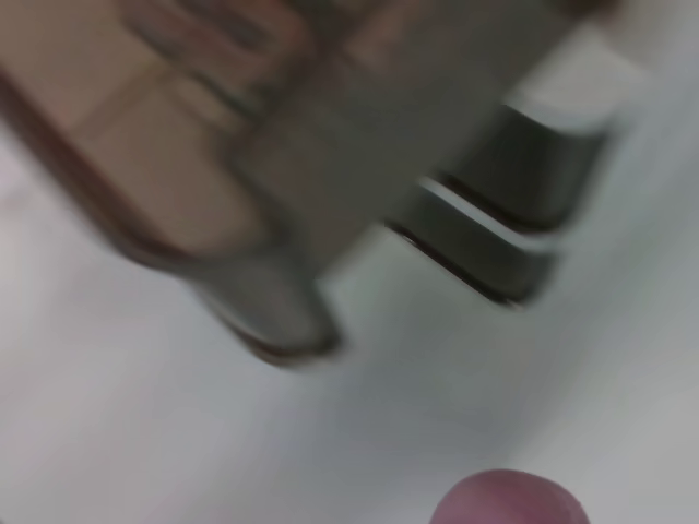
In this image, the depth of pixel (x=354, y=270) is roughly 38.1 cm.
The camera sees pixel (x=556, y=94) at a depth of 20.4 cm.
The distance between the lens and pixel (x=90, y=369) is 37.7 cm.
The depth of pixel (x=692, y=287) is 36.0 cm.
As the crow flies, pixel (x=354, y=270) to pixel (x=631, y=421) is 16.2 cm.
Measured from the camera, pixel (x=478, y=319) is 36.6 cm away.
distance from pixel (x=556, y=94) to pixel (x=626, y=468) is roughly 22.0 cm
